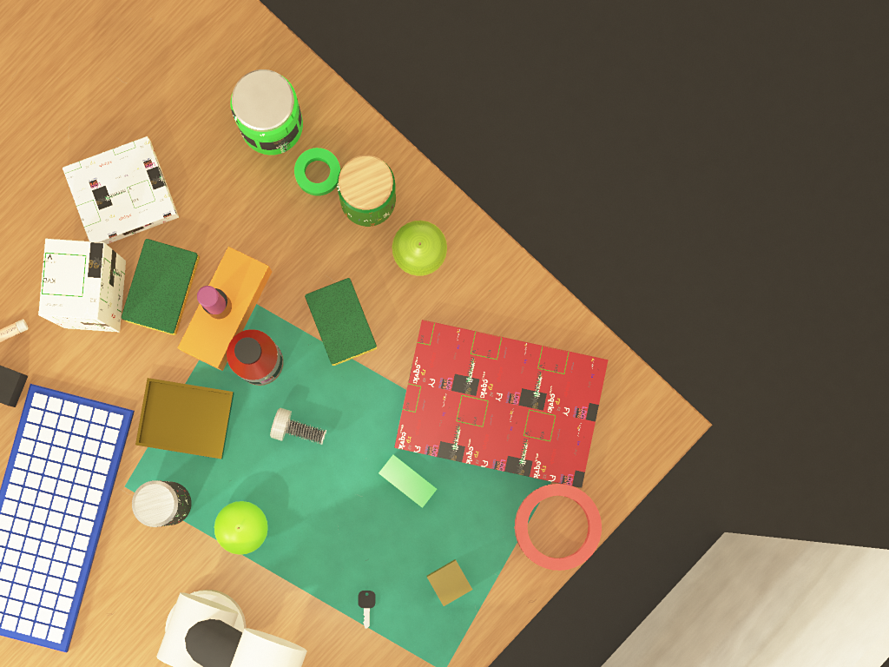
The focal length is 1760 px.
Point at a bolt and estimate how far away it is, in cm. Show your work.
Position in the image: (294, 428)
Edges: (273, 421), (323, 438)
Size in pixels = sqrt((323 - 273)^2 + (438 - 421)^2) = 53 px
Actual size ≈ 6.4 cm
Depth = focal length * actual size / size in pixels = 1760 * 6.4 / 53 = 212.5 cm
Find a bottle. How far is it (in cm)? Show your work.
Position in the image: (254, 357)
Edges: (238, 374), (272, 340)
Size in pixels = sqrt((272 - 238)^2 + (374 - 340)^2) = 48 px
Actual size ≈ 5.5 cm
Depth = focal length * actual size / size in pixels = 1760 * 5.5 / 48 = 201.7 cm
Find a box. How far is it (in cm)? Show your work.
Position in the image: (121, 192)
Edges: (78, 208), (163, 176)
Size in pixels = sqrt((163 - 78)^2 + (208 - 176)^2) = 91 px
Actual size ≈ 11.1 cm
Depth = focal length * actual size / size in pixels = 1760 * 11.1 / 91 = 214.7 cm
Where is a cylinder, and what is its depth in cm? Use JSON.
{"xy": [211, 300], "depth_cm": 197.2}
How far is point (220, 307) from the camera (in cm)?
202.4
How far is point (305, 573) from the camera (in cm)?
214.2
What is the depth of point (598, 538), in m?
2.129
